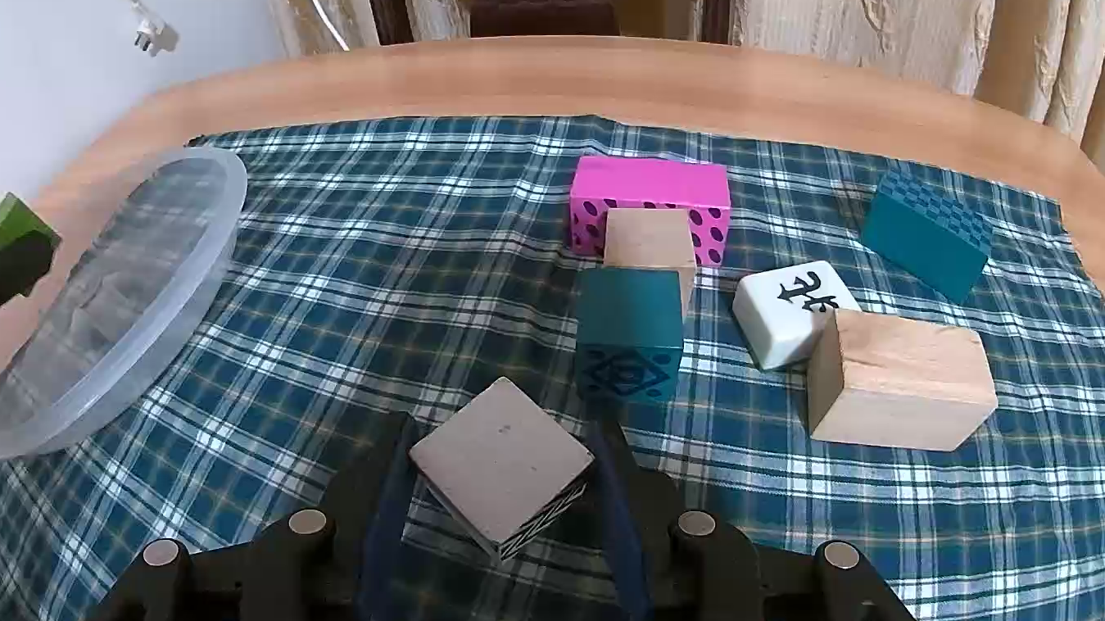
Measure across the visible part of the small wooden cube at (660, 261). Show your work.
True size: about 2.8 cm
Edges: (604, 261), (695, 261)
Apparent size = 695 - 604 = 91 px
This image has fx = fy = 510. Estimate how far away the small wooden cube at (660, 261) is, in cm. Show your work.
Depth = focal length * true size / apparent size = 510 * 2.8 / 91 = 15.7 cm
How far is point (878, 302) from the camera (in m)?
0.156
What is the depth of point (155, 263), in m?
0.243
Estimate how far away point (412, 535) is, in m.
0.126
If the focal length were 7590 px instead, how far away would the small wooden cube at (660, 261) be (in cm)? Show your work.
Depth = focal length * true size / apparent size = 7590 * 2.8 / 91 = 233.5 cm
